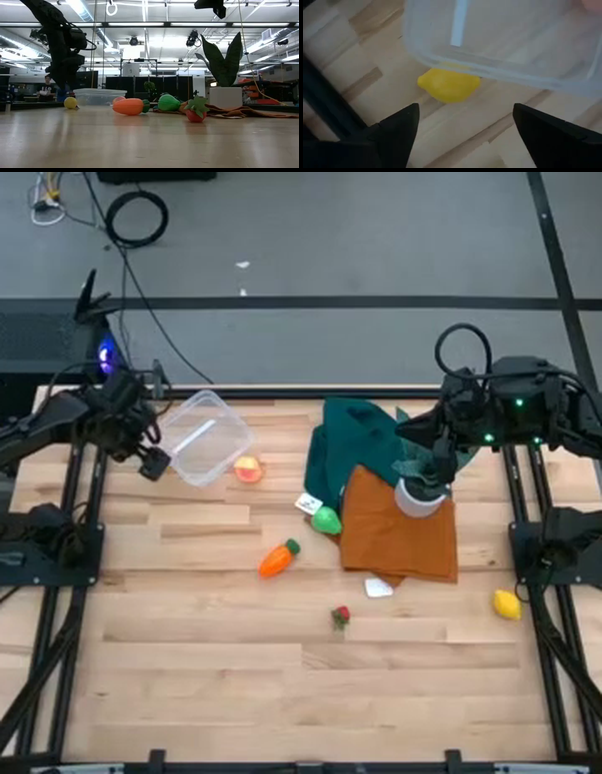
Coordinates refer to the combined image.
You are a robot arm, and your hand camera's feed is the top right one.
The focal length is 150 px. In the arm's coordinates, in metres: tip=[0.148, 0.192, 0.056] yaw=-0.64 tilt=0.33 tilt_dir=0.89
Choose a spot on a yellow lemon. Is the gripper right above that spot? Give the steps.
Yellow lemon: at (448, 85)
Where the gripper would land: (462, 102)
Offset right in the image ≈ -0.014 m
Offset up in the image ≈ 0.019 m
Image right, in the arm's axes = (cos(yaw), sin(yaw)) = (cos(-0.64), sin(-0.64)) = (0.802, -0.597)
Image up, in the arm's axes = (-sin(yaw), cos(yaw)) = (0.597, 0.802)
Move = offset right × image right + offset up × image up = -0.014 × (0.802, -0.597) + 0.019 × (0.597, 0.802) = (0.000, 0.024) m
New position = tip + move = (0.148, 0.192) + (0.000, 0.024) = (0.148, 0.216) m
Length of the move = √(0.000² + 0.024²) = 0.024 m
Lined up (within 0.02 m)? 0.024 ≥ 0.02, so no
